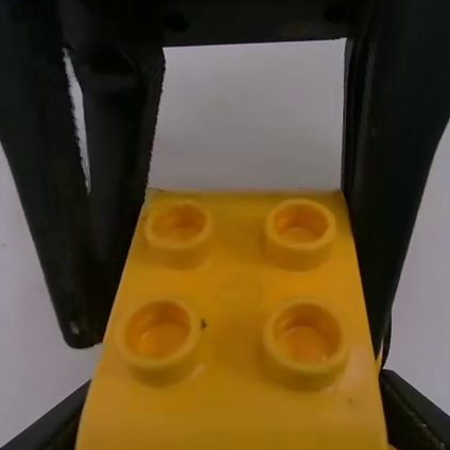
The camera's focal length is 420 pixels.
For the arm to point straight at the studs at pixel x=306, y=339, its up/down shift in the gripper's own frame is 3cm up.
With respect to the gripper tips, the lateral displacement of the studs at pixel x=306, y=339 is 1cm to the right.
